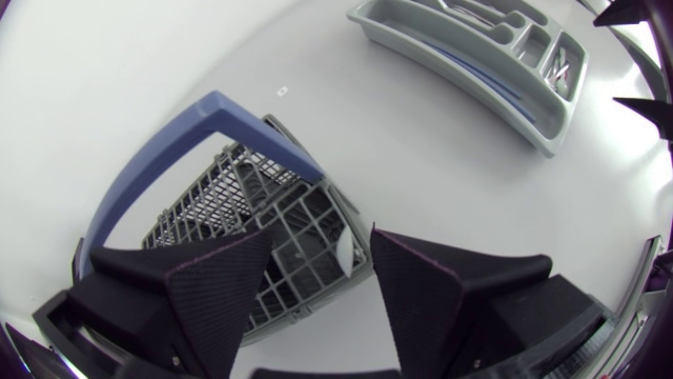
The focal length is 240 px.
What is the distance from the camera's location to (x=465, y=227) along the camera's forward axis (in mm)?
213

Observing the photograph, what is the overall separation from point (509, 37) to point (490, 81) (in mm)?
87

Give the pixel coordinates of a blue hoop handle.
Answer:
[138, 173]

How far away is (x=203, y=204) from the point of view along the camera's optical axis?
18.8 cm

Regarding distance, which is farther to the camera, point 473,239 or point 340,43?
point 340,43

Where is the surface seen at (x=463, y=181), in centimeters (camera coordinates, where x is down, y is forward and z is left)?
(1.1, 23.1, -15.0)

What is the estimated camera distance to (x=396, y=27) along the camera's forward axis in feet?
1.145

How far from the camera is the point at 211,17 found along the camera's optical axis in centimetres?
43.0

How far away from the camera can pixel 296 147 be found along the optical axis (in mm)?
138

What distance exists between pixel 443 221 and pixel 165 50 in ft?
2.093

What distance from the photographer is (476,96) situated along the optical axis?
24.7 cm

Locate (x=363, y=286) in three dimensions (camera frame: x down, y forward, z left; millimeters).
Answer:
(121, 228, -39)

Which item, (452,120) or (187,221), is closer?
(187,221)

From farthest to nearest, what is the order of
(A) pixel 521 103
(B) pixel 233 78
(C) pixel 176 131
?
(B) pixel 233 78, (A) pixel 521 103, (C) pixel 176 131

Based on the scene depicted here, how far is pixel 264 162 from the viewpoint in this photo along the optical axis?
17.4cm

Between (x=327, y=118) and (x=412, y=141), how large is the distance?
0.122 m

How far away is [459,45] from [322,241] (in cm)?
33.4

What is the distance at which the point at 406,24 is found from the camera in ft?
1.107
